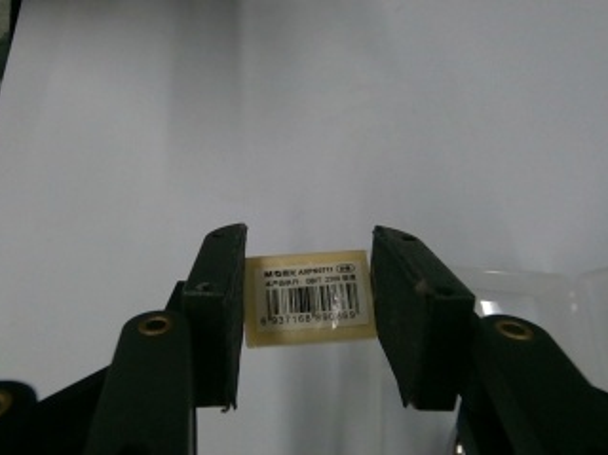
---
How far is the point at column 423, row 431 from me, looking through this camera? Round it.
About 6 in
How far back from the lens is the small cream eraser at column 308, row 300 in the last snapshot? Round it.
About 4 in
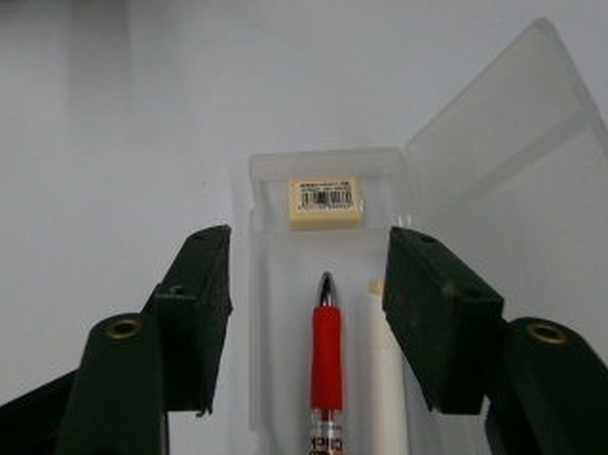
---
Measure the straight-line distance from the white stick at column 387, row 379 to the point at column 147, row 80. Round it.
About 8 in
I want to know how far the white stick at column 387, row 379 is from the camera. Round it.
About 6 in
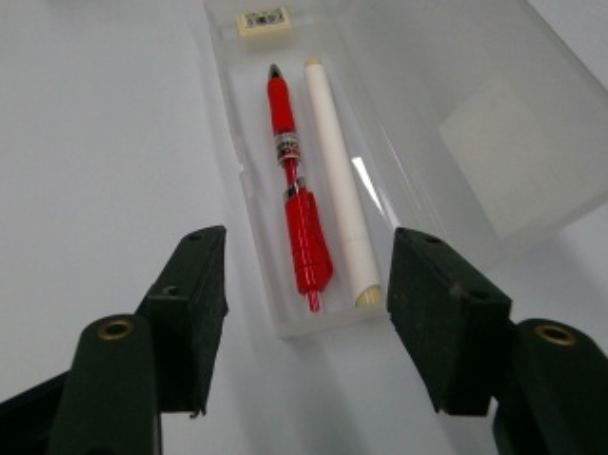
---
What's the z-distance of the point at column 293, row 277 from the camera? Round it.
About 7 in
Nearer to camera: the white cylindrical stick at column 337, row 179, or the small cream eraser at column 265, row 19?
The white cylindrical stick
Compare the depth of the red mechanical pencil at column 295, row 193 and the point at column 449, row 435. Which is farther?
The red mechanical pencil at column 295, row 193
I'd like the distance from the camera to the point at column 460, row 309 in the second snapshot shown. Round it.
About 3 in
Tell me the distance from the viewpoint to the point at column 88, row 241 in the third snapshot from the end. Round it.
About 7 in
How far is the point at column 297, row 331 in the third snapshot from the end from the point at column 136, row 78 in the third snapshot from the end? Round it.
About 8 in
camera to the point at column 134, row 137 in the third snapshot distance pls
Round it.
About 9 in
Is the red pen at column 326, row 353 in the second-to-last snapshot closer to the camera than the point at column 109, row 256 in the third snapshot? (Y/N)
Y
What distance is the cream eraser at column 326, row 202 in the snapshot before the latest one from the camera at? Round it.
About 7 in
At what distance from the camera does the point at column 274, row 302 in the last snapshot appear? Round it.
About 7 in
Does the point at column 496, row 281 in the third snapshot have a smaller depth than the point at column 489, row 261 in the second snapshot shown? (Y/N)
N
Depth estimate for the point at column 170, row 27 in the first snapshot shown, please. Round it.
About 10 in
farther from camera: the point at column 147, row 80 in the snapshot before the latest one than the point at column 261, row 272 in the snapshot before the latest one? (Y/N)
Y
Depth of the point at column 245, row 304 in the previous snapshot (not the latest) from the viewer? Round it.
About 7 in
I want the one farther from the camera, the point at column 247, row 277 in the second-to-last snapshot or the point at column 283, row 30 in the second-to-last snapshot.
The point at column 283, row 30 in the second-to-last snapshot
